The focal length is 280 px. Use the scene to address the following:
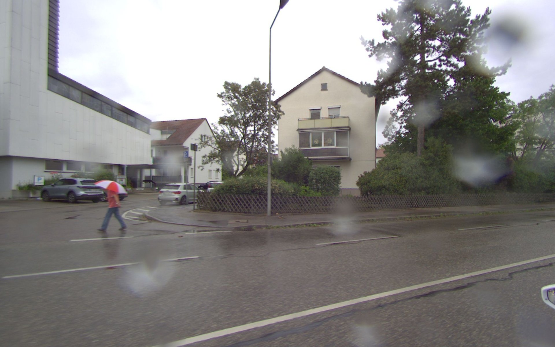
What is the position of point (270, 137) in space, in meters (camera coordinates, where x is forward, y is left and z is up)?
(15.01, 0.47, 1.93)

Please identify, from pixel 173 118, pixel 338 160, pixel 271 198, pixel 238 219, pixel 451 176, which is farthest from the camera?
pixel 173 118

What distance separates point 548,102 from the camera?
70.4 feet

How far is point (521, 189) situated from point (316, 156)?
54.6 feet

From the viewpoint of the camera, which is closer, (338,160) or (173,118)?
(338,160)

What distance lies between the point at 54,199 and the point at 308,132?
20.2m

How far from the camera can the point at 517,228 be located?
9487mm

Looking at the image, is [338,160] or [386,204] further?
[338,160]

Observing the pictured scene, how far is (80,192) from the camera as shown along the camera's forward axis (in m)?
18.5

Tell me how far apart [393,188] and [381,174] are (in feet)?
3.53

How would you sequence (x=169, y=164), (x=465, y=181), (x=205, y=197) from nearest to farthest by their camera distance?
(x=205, y=197)
(x=465, y=181)
(x=169, y=164)

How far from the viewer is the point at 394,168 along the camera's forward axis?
17032 millimetres

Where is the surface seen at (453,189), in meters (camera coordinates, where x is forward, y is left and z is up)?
(18.80, -11.45, -0.88)

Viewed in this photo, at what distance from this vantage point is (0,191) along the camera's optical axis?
21146 millimetres

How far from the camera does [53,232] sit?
8.46 m

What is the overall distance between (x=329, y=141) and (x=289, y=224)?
1736 centimetres

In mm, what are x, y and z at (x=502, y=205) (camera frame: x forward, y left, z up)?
(19399, -15213, -1942)

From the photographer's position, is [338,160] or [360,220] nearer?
[360,220]

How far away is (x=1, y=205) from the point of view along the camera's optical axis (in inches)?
596

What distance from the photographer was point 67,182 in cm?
1884

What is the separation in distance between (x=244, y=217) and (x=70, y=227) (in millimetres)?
5901

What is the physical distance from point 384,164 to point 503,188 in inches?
533

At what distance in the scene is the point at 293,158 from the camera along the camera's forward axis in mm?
18965
